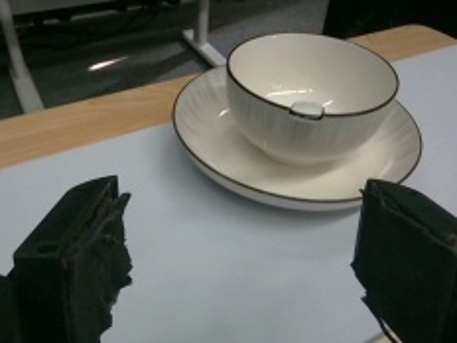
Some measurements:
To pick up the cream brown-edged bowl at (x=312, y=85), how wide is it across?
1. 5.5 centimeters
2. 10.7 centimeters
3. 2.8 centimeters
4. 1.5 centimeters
2. 10.7 centimeters
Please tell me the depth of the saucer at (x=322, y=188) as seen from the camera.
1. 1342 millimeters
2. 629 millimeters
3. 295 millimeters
3. 295 millimeters
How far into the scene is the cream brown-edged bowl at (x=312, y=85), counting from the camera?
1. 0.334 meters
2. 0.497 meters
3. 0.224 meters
1. 0.334 meters
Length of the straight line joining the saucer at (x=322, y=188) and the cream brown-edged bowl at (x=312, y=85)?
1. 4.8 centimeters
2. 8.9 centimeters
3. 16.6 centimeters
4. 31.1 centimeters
2. 8.9 centimeters
